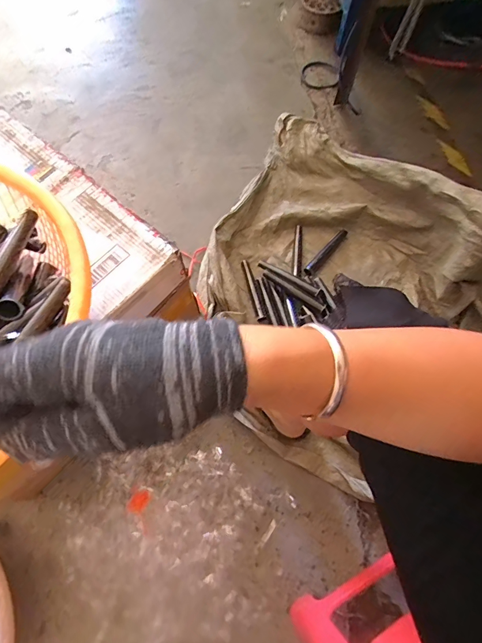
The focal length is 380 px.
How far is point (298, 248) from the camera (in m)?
0.851
